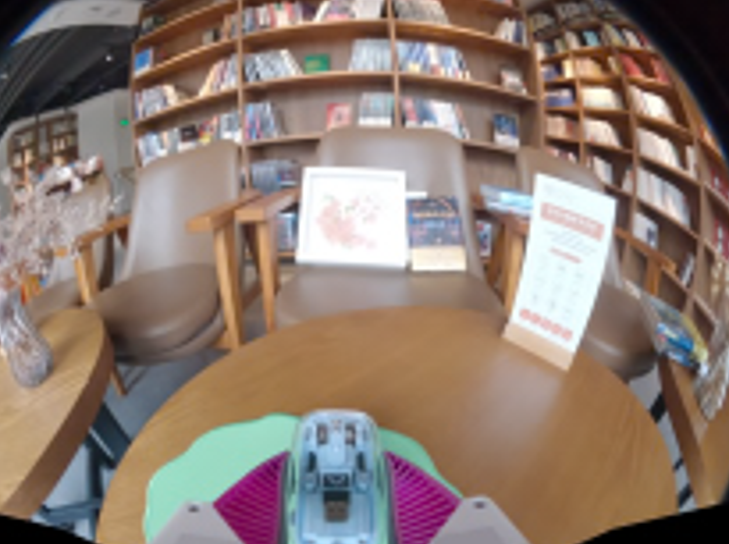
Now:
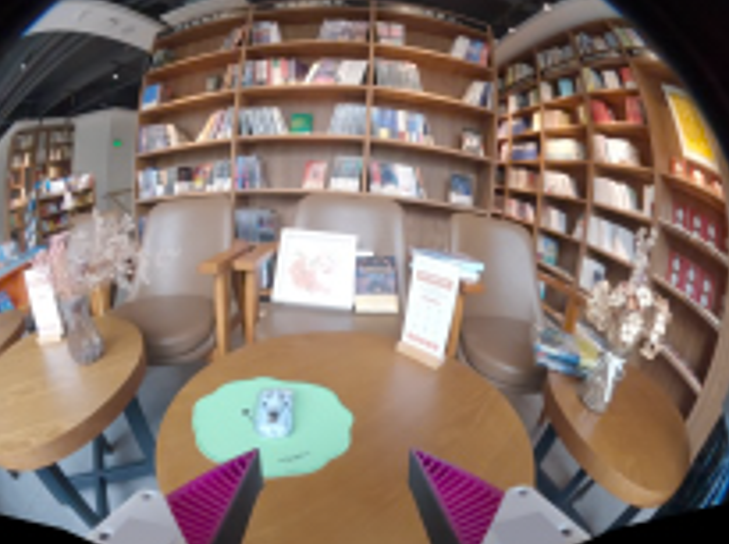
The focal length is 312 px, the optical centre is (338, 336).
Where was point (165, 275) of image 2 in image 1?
[161, 243]
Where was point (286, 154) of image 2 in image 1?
[303, 99]
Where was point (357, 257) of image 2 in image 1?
[407, 199]
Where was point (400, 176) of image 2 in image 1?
[438, 113]
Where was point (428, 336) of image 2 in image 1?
[557, 315]
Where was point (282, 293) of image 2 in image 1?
[310, 250]
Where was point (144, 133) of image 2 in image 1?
[139, 98]
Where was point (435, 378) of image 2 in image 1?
[571, 391]
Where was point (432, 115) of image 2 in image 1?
[464, 51]
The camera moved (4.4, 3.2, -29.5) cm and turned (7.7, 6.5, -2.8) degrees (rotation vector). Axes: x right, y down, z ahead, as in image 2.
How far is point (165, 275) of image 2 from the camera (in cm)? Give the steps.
In image 1: (161, 243)
Lens distortion: too large to triangulate
Depth by eye ≈ 118.4 cm
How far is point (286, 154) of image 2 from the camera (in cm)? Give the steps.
In image 1: (303, 99)
Lens distortion: too large to triangulate
Depth by eye ≈ 200.9 cm
